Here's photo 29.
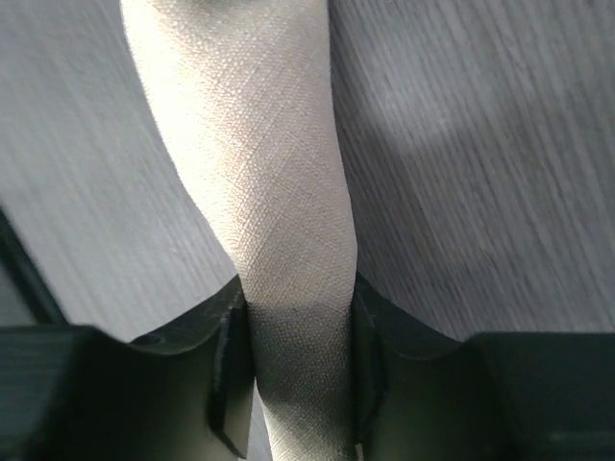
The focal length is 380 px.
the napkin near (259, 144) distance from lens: 9 centimetres
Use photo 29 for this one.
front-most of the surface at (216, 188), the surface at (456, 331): the surface at (216, 188)
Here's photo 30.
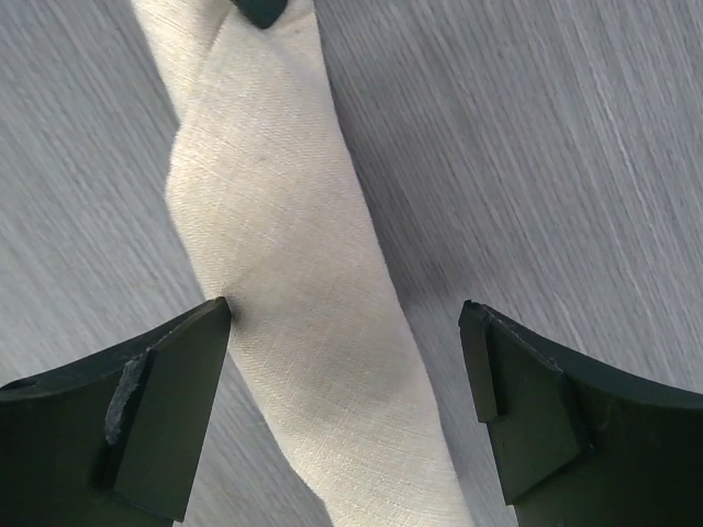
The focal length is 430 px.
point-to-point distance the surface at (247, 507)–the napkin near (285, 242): 15 centimetres
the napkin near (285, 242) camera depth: 15 centimetres
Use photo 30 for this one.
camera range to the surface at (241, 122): 14 centimetres
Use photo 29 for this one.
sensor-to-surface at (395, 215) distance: 13 centimetres
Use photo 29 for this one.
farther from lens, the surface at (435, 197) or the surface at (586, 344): the surface at (435, 197)
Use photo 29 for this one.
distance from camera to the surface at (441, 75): 12 centimetres
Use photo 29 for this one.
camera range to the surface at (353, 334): 11 centimetres
